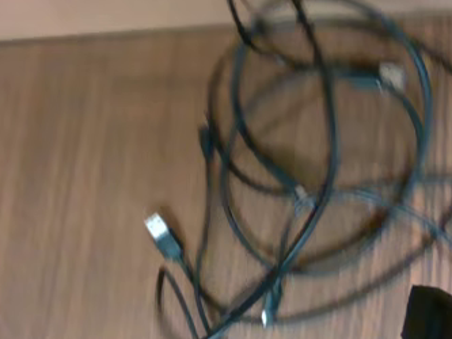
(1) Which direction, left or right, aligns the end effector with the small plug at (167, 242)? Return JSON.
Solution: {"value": "left"}
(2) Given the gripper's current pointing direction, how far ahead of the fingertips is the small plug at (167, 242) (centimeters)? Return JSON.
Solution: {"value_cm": 18}
